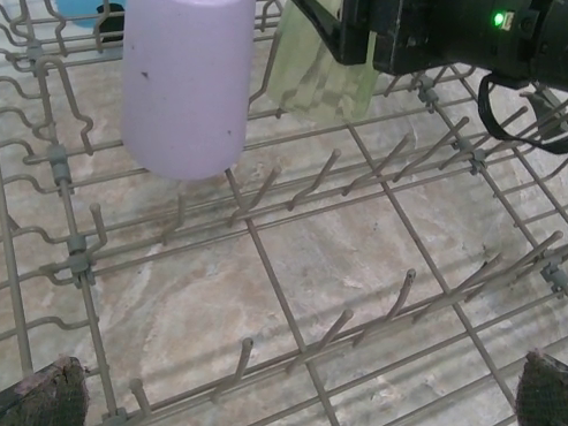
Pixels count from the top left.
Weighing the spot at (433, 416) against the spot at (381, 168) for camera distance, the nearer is the spot at (433, 416).
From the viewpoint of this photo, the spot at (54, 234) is 32.0 cm away.
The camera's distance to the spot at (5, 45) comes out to 38.5 cm.
